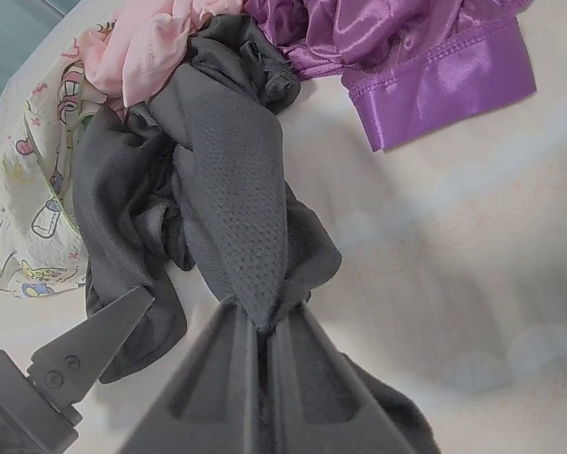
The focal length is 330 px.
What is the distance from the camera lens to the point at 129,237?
0.591ft

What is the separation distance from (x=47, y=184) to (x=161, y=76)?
131 mm

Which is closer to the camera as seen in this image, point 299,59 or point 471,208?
point 471,208

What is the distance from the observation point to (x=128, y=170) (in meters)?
0.186

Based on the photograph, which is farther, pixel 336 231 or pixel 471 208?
pixel 336 231

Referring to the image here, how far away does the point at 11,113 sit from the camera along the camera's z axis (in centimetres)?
73.3

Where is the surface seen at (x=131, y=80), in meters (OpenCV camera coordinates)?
(-0.097, -0.089, 0.180)

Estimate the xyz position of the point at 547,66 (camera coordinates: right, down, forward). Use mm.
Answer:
(134, -68, 125)

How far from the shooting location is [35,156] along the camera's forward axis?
0.208m

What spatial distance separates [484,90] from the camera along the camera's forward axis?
0.132 m

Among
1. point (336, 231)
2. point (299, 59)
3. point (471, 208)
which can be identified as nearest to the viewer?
point (471, 208)

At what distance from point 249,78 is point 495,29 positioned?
5.56 inches

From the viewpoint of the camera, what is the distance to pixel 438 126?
147 mm

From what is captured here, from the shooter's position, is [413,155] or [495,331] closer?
[495,331]

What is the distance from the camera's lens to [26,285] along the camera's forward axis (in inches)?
10.75

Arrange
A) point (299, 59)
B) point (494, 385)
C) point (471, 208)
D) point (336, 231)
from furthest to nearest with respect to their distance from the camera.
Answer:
point (299, 59), point (336, 231), point (471, 208), point (494, 385)

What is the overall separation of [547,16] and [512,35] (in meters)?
0.045

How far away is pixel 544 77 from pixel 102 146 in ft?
0.845

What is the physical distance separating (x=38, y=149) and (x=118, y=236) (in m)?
0.115

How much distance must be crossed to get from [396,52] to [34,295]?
14.56 inches

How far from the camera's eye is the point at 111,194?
0.180m

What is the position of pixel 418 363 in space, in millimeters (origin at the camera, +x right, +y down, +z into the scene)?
(55, 58, 134)

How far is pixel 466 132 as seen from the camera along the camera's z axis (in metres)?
0.144
